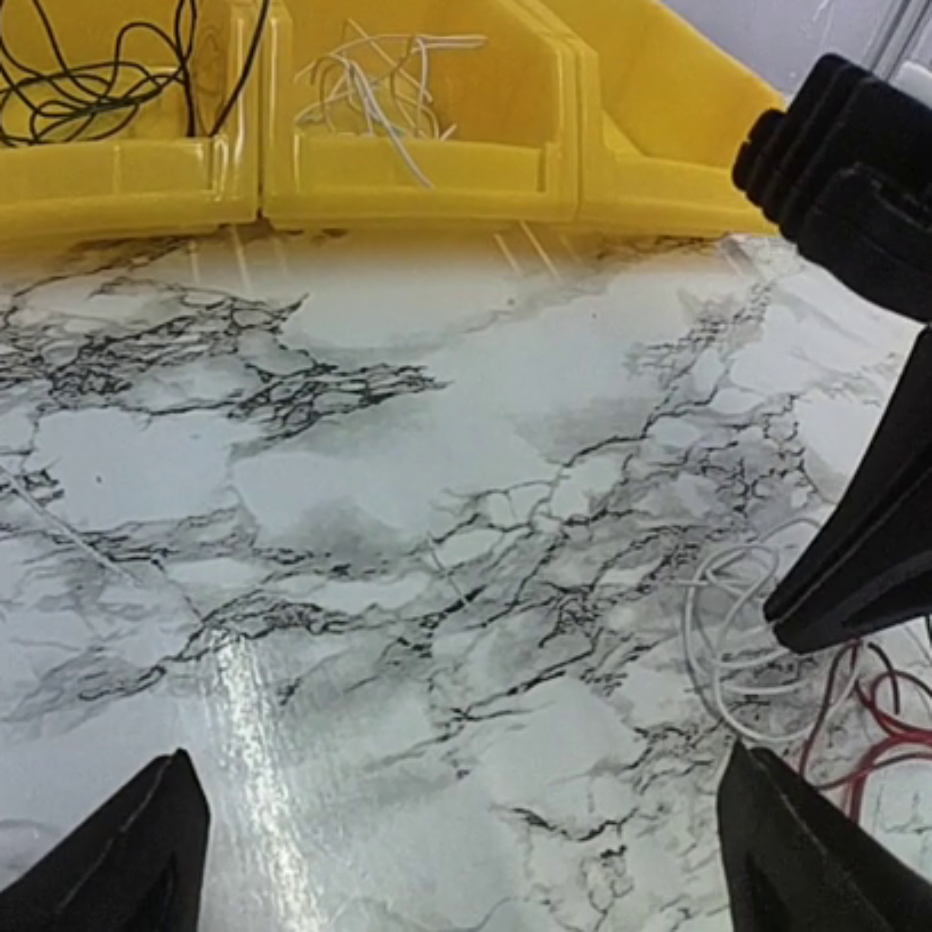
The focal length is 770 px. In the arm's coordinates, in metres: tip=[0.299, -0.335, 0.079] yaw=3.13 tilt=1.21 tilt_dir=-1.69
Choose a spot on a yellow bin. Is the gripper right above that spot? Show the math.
Yellow bin: at (510, 92)
Spot straight below the gripper: (372, 873)
Error right in the image ≈ 0.031 m
Error up in the image ≈ 0.277 m
Image right, in the arm's axes = (cos(yaw), sin(yaw)) = (cos(3.13), sin(3.13)) = (-1.000, 0.012)
Image up, in the arm's axes = (-sin(yaw), cos(yaw)) = (-0.012, -1.000)
Move = error right · image right + error up · image up = 0.031 · (-1.000, 0.012) + 0.277 · (-0.012, -1.000) = (-0.034, -0.277) m
New position = tip + move = (0.299, -0.335) + (-0.034, -0.277) = (0.265, -0.612) m
Length of the move = √((-0.034)² + (-0.277)²) = 0.279 m
Lined up (within 0.02 m)? 0.279 ≥ 0.02, so no
